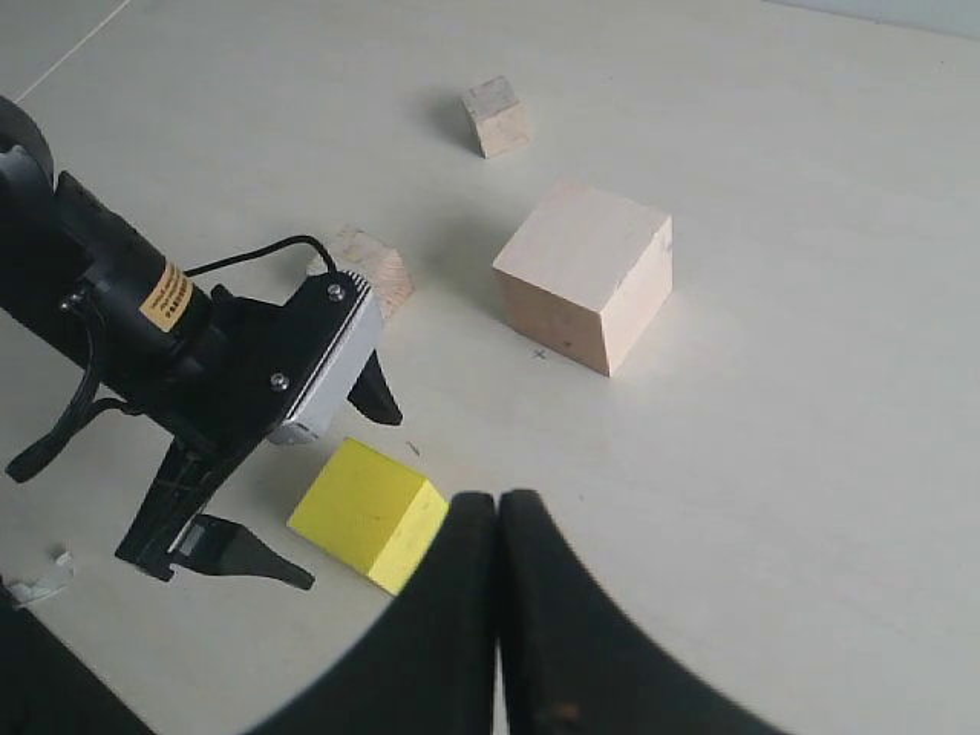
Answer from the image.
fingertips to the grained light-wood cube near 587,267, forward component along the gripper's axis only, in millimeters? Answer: About 332 mm
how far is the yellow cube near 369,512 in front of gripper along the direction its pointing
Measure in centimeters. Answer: About 25.6 cm
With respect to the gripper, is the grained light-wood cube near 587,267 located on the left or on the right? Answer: Right
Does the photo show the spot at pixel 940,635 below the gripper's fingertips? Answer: Yes
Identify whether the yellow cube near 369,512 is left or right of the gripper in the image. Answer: Left
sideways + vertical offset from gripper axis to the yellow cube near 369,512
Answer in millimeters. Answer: Left by 63 mm, down by 161 mm
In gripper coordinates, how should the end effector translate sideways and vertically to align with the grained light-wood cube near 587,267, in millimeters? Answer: Right by 62 mm, down by 43 mm
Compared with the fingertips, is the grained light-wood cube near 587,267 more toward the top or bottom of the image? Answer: Top
